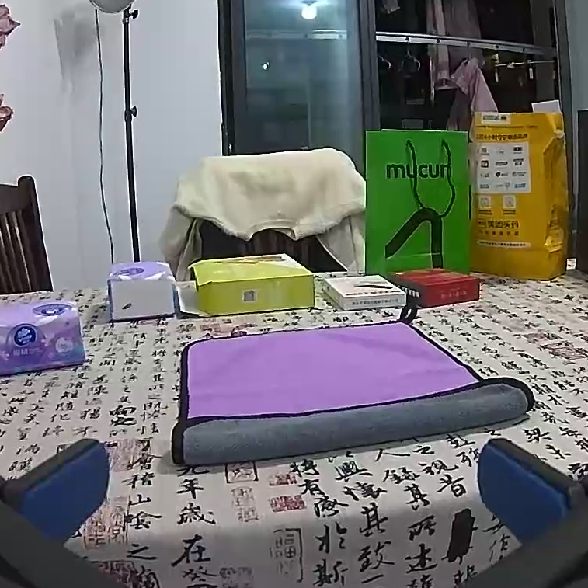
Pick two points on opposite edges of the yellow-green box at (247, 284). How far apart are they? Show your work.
Actual size ~ 17.4 cm
Opposite edges: (195, 288), (314, 281)
Apparent size = sqrt((314 - 195)**2 + (288 - 281)**2) = 119 px
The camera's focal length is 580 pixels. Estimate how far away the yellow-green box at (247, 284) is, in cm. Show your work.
Depth = focal length * actual size / apparent size = 580 * 17.4 / 119 = 84.8 cm
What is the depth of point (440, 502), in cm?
35.9
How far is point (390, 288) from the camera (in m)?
0.884
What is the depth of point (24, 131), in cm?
149.2
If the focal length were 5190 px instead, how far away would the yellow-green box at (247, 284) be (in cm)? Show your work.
Depth = focal length * actual size / apparent size = 5190 * 17.4 / 119 = 758.9 cm
